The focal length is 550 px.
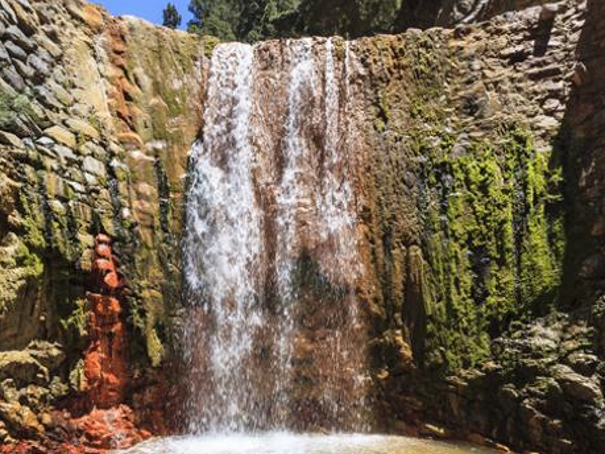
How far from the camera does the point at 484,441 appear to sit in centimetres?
775

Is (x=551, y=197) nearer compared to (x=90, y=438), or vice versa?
(x=90, y=438)

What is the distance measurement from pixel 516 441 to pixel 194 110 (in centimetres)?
762

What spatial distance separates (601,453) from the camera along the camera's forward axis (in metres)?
6.76

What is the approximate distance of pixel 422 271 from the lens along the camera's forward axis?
888 cm

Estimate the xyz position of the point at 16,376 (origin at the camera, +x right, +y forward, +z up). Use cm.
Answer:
(-339, 628, -177)

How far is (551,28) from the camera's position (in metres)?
9.59

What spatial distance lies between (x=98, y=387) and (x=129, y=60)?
19.1ft

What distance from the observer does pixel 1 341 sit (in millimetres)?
6206

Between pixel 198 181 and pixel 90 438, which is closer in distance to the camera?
pixel 90 438

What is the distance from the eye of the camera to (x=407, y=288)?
8.91 meters

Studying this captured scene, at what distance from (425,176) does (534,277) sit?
243 centimetres

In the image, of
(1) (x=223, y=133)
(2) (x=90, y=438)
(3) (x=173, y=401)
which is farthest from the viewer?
(1) (x=223, y=133)

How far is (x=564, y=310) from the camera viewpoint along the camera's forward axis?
789 cm

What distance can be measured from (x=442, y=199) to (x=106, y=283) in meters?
5.50

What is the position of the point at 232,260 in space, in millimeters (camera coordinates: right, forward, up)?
(-1196, 9259, -576)

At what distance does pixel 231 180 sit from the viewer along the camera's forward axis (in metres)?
9.86

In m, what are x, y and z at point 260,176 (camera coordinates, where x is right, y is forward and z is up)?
(-0.78, 9.99, 0.92)

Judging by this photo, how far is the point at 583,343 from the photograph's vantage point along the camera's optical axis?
7416 mm

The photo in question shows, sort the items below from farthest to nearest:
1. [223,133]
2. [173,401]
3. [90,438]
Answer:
[223,133]
[173,401]
[90,438]

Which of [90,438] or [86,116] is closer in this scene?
[90,438]

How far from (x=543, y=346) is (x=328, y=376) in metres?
3.21

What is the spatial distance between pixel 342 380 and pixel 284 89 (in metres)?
5.61
